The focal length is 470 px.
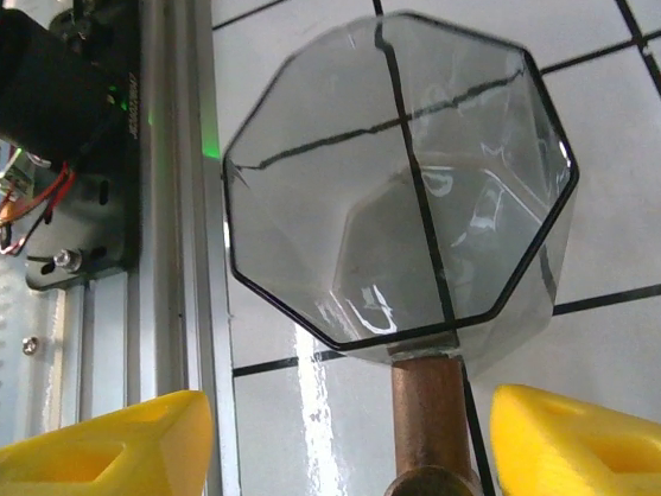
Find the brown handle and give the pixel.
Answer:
(431,424)

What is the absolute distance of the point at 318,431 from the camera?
19.0 centimetres

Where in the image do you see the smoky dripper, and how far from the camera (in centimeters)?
(399, 186), 20.6 centimeters

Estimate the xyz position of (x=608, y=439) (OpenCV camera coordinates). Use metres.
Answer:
(0.041, 0.029, 0.069)

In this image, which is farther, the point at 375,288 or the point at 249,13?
the point at 249,13

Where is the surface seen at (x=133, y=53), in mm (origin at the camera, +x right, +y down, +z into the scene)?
(-120, -118, 283)

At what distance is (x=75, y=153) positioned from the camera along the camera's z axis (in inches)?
10.32

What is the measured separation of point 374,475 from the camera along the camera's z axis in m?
0.178

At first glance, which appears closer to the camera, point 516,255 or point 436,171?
point 516,255

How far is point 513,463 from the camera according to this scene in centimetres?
8.1

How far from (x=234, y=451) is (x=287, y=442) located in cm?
2.4

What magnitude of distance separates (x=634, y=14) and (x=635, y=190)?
7.9 cm

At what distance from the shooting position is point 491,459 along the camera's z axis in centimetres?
16.5

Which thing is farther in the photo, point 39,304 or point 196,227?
point 39,304

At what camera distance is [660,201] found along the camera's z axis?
16.8 centimetres

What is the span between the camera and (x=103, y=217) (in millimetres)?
251

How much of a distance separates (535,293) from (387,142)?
9.0 cm

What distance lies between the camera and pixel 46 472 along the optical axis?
0.219ft

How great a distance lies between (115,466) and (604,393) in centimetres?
15.7
